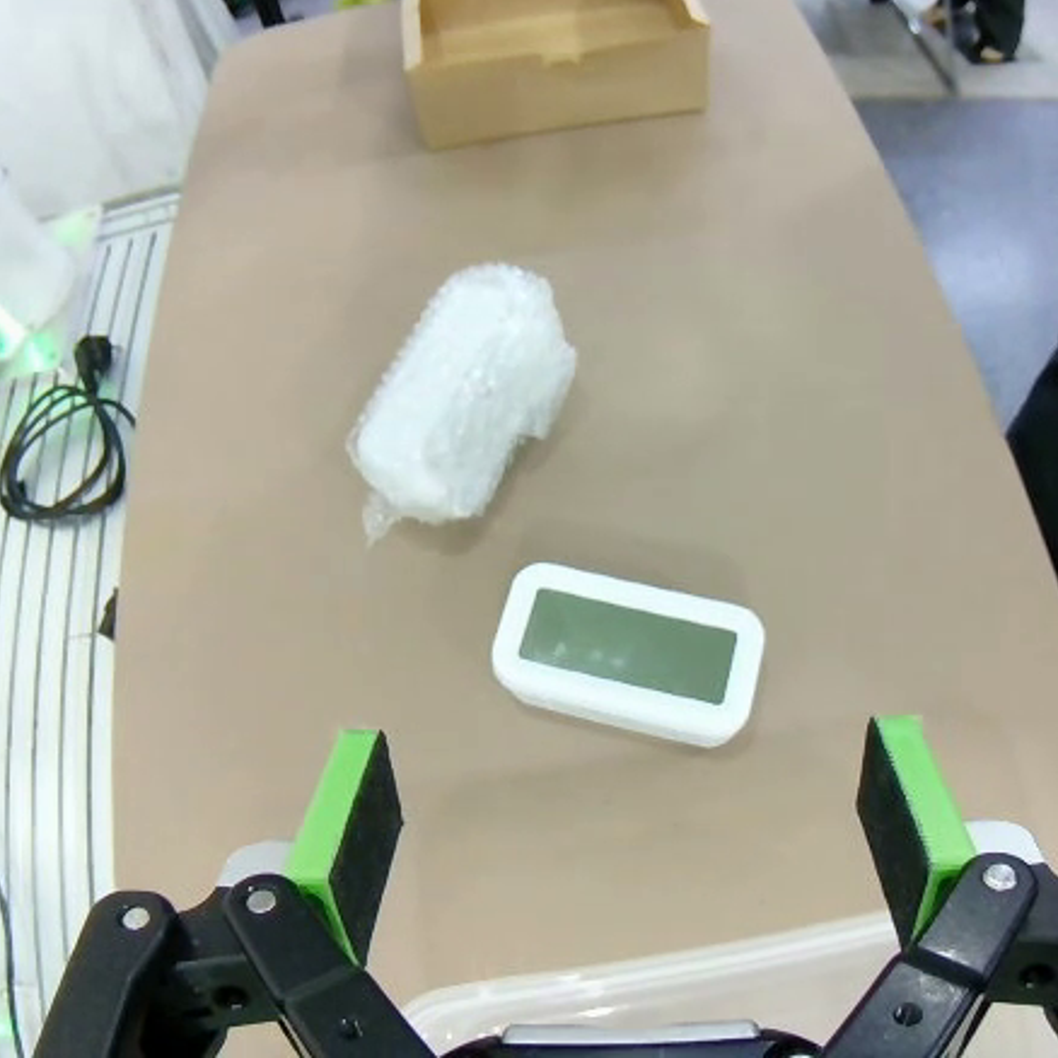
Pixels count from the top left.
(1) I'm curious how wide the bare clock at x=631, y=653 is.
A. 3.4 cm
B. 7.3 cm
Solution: B
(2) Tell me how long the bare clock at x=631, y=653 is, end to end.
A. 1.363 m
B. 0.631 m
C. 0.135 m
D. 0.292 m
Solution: C
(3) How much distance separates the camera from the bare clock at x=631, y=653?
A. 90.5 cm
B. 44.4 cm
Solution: B
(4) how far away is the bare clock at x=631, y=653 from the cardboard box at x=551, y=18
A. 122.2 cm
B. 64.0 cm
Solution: B
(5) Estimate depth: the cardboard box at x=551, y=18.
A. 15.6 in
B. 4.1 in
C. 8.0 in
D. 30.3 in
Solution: D
